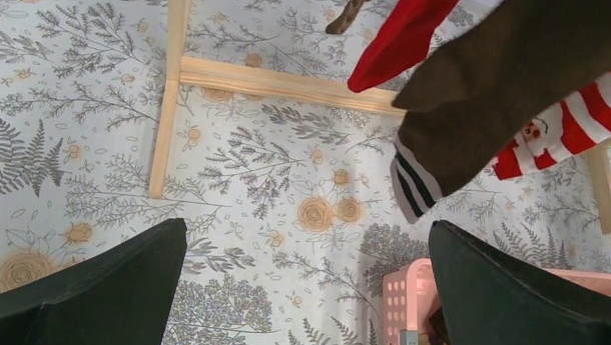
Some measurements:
Q: How much greater is the camera distance to the spot at [102, 19] than to the spot at [52, 271] (m)?
A: Approx. 0.086 m
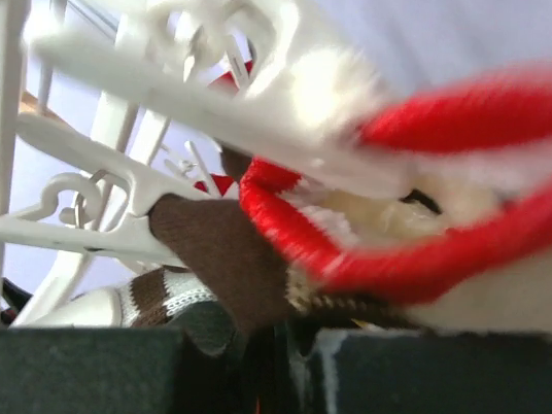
Q: How much greater is the camera distance to the spot at [421, 20] than to the spot at [495, 408] (m)?
A: Approx. 0.450 m
